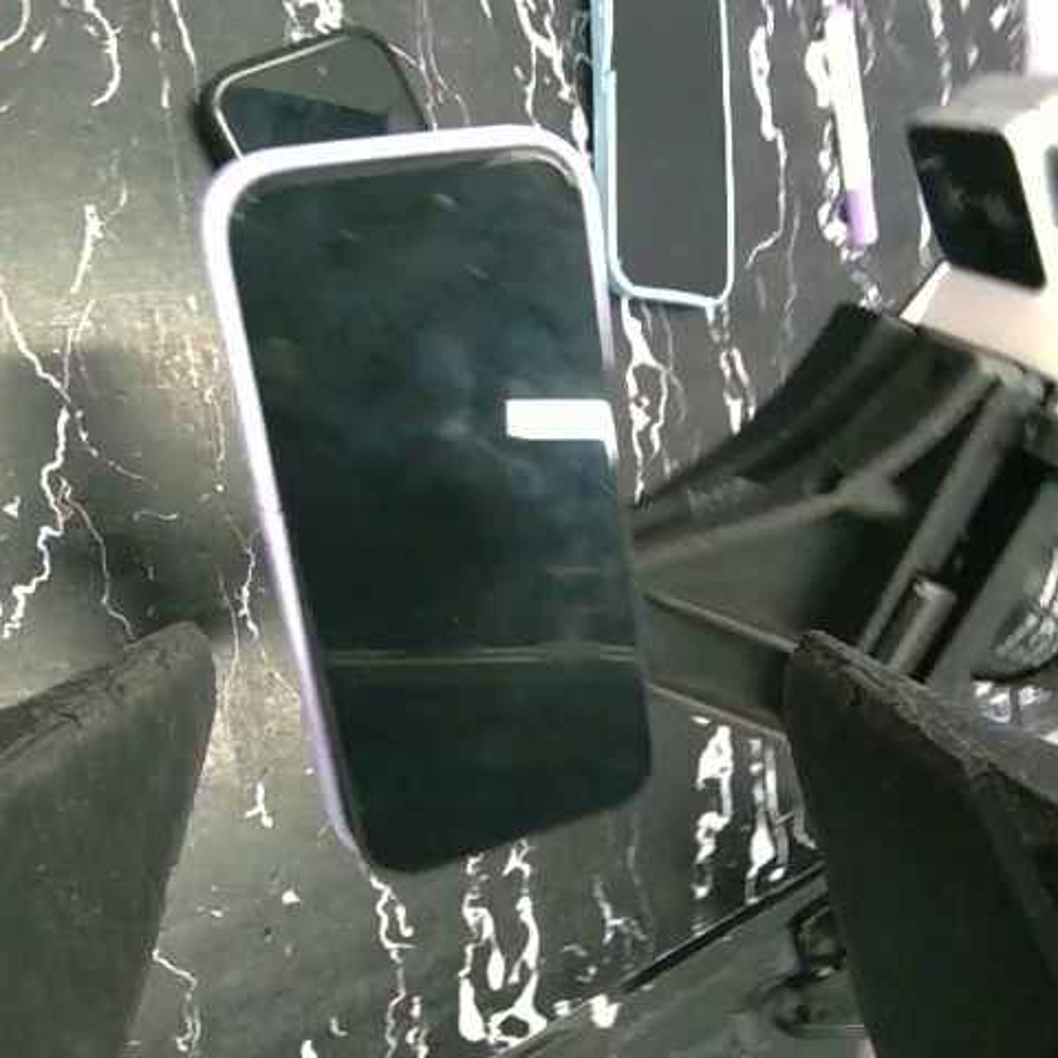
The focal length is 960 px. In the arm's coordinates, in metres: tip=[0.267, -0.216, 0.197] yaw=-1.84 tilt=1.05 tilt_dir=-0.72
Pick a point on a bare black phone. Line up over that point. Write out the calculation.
Bare black phone: at (311, 93)
Going straight down, the gripper lands at: (344, 631)
Gap right in the picture ≈ 0.046 m (as if seen from straight overhead; perspective puts the point's pixel left of the landing spot)
Gap up in the picture ≈ 0.167 m
Picture right, in the arm's axes = (cos(yaw), sin(yaw)) = (cos(-1.84), sin(-1.84)) = (-0.266, -0.964)
Picture up, in the arm's axes = (-sin(yaw), cos(yaw)) = (0.964, -0.266)
Move = gap right * picture right + gap up * picture up = 0.046 * (-0.266, -0.964) + 0.167 * (0.964, -0.266) = (0.149, -0.089) m
Goal = tip + move = (0.267, -0.216) + (0.149, -0.089) = (0.416, -0.305) m
Distance to move = sqrt(0.149^2 + (-0.089)^2) = 0.174 m
Lined up already (within 0.02 m)? 0.174 >= 0.02, so no
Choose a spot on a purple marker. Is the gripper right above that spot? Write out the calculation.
Purple marker: at (849, 186)
Going straight down, the gripper lands at: (344, 631)
Gap right in the picture ≈ 0.357 m
Gap up in the picture ≈ 0.213 m
Picture right, in the arm's axes = (cos(yaw), sin(yaw)) = (cos(-1.84), sin(-1.84)) = (-0.266, -0.964)
Picture up, in the arm's axes = (-sin(yaw), cos(yaw)) = (0.964, -0.266)
Move = gap right * picture right + gap up * picture up = 0.357 * (-0.266, -0.964) + 0.213 * (0.964, -0.266) = (0.110, -0.401) m
Goal = tip + move = (0.267, -0.216) + (0.110, -0.401) = (0.377, -0.617) m
Distance to move = sqrt(0.110^2 + (-0.401)^2) = 0.416 m
Lined up (within 0.02 m)? 0.416 >= 0.02, so no
